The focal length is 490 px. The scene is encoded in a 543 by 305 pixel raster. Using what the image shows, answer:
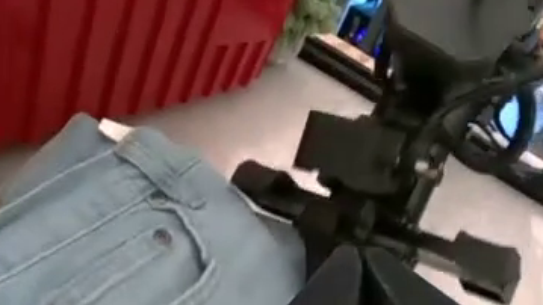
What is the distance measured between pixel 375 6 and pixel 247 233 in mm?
1884

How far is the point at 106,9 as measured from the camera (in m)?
0.34

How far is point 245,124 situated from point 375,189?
0.29m

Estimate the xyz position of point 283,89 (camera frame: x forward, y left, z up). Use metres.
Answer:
(0.641, -0.017, 0.080)

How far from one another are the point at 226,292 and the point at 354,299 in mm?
187

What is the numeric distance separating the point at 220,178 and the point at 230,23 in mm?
215

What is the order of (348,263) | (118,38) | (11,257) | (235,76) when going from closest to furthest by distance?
(348,263) < (11,257) < (118,38) < (235,76)

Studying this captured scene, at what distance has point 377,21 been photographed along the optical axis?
1881 millimetres

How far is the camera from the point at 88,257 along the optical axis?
0.24m

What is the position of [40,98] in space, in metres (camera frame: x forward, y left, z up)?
(0.349, 0.156, 0.036)

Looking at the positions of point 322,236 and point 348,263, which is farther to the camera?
point 322,236

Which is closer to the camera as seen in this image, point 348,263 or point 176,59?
point 348,263

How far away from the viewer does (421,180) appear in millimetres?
281

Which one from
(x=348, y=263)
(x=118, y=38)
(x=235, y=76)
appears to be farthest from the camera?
(x=235, y=76)

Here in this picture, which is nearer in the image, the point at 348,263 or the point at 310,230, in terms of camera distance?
the point at 348,263

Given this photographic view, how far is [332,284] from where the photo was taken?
82mm

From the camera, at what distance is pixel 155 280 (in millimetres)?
240

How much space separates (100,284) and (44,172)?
0.08m

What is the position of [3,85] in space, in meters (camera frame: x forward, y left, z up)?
(0.321, 0.165, 0.041)

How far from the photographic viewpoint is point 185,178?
11.54 inches

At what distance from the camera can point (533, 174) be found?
2.155 feet

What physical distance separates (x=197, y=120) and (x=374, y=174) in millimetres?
282

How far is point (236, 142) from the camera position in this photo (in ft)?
1.63
